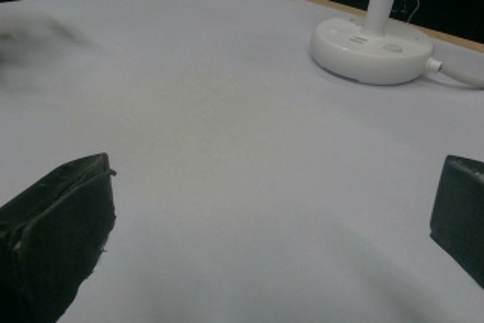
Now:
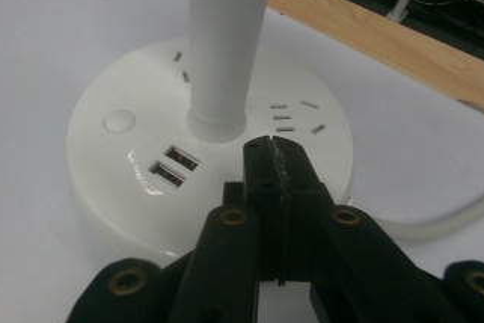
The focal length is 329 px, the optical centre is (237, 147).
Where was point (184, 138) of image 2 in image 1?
[360, 35]
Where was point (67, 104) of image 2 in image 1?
[296, 42]
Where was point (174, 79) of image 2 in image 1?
[352, 24]
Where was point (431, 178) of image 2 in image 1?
[480, 77]
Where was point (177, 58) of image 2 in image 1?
[351, 20]
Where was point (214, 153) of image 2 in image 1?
[373, 39]
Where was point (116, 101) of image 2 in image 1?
[331, 27]
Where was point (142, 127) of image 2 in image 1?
[343, 32]
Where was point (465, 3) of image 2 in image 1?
out of view
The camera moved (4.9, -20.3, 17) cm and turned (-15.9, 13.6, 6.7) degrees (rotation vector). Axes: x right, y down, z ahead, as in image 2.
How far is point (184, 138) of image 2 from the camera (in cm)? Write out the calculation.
Match in image 1: (360, 35)
Lens distortion: small
Without the rotation = (360, 35) rotated by (15.9, -13.6, -6.7) degrees = (268, -81)
Shift in y = -81 - 138 = -219 px
Pixels from centre = -81 - 147 = -228 px
Depth = (focal length · move down - pixels from centre · move ahead) / shift = (329 · (-20.3) - (-228) · 17) / (-219) = (-6678.7 - (-3876)) / (-219) = -2802.7 / (-219) = 12.8 cm
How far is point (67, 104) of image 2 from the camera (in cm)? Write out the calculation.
Match in image 1: (296, 42)
Lens distortion: small
Without the rotation = (296, 42) rotated by (15.9, -13.6, -6.7) degrees = (200, -72)
Shift in y = -72 - 104 = -176 px
Pixels from centre = -72 - 147 = -219 px
Depth = (focal length · move down - pixels from centre · move ahead) / shift = (329 · (-20.3) - (-219) · 17) / (-176) = (-6678.7 - (-3723)) / (-176) = -2955.7 / (-176) = 16.8 cm
